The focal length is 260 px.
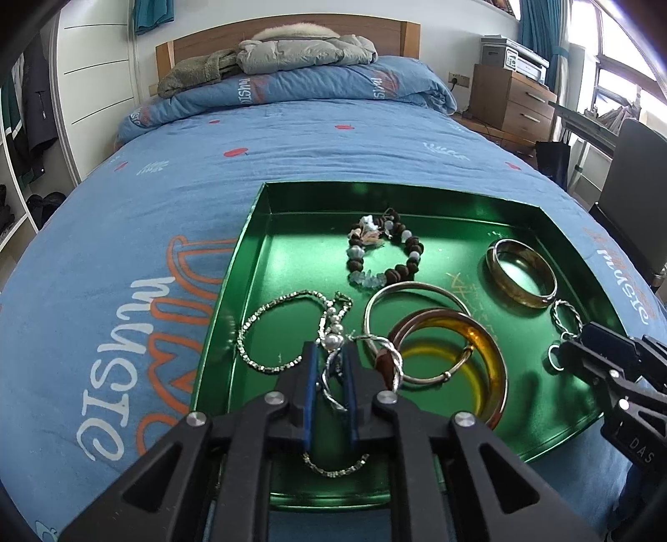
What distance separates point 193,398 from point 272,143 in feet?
1.400

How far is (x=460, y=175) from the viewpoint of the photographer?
13.06 inches

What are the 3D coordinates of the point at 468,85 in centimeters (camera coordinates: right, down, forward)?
(96.2, -135.5, 118.9)

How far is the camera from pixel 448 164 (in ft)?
1.200

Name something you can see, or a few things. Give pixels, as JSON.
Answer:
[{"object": "chain necklace", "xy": [271, 334]}, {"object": "twisted silver bangle", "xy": [334, 386]}]

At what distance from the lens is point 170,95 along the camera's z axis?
0.708 m

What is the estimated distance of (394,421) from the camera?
0.067 m

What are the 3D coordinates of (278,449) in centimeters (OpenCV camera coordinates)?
(-1.6, 5.2, 6.5)

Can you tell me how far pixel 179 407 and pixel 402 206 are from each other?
9.08 inches

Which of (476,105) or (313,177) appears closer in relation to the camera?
(313,177)

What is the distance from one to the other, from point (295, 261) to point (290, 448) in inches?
5.39

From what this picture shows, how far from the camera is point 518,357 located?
12.9 centimetres

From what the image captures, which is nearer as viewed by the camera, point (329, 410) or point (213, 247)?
point (329, 410)

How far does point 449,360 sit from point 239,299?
0.413ft

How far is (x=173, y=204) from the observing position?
25.7 centimetres

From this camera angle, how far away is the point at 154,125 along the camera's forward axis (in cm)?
75.1

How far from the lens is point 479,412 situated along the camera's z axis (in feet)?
0.348

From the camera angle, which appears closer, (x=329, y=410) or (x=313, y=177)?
(x=329, y=410)
